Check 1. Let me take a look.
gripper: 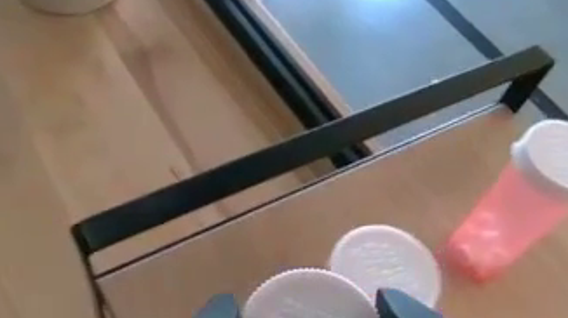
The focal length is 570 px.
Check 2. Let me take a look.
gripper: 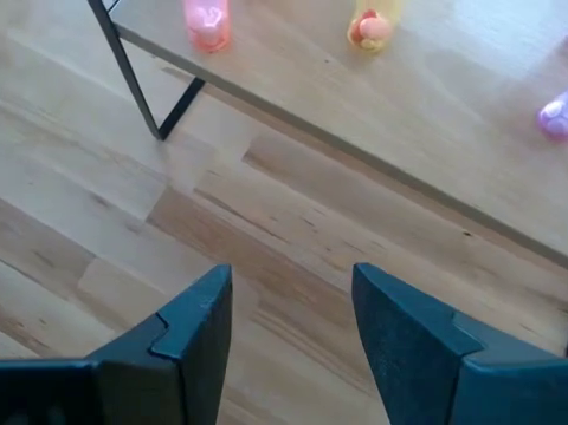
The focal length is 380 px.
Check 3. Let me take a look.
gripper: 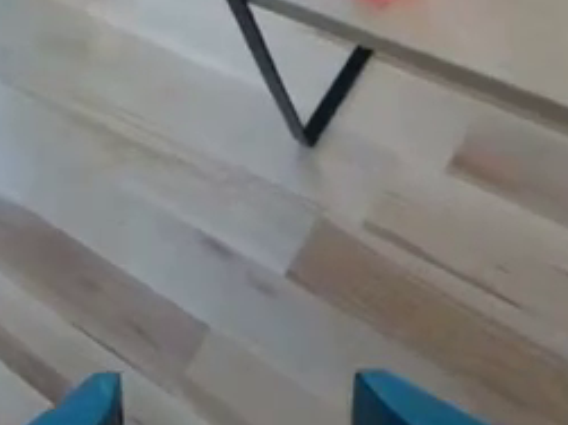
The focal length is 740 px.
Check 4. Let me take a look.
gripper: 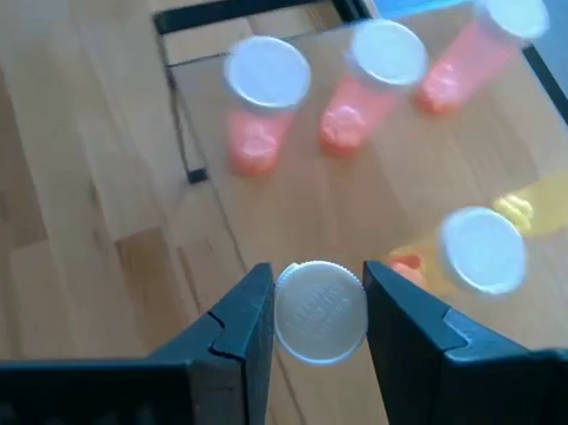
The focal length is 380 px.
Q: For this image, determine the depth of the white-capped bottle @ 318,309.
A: 4.0 inches
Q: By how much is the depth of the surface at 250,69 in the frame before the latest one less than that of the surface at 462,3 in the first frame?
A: 65.4 inches
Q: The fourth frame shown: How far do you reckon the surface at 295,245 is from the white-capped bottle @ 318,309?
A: 2.8 inches
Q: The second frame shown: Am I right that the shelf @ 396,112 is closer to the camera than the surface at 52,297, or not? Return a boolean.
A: True
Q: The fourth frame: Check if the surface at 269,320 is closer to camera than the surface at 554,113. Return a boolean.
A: True
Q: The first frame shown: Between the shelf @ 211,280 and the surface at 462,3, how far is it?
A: 83.8 inches
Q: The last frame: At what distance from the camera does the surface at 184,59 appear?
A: 14.3 inches
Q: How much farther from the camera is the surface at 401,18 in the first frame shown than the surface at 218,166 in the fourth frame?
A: 72.5 inches
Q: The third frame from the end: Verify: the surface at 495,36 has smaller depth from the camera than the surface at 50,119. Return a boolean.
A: True
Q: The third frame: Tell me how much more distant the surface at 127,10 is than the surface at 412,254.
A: 4.1 inches
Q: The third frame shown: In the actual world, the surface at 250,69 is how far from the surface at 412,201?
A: 5.3 inches
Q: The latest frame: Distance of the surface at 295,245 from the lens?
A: 6.8 inches
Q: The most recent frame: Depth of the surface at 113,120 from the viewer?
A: 13.2 inches
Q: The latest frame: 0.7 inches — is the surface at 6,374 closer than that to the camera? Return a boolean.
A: False
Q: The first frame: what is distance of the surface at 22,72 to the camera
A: 17.1 inches
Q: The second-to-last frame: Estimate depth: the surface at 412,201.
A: 16.1 inches
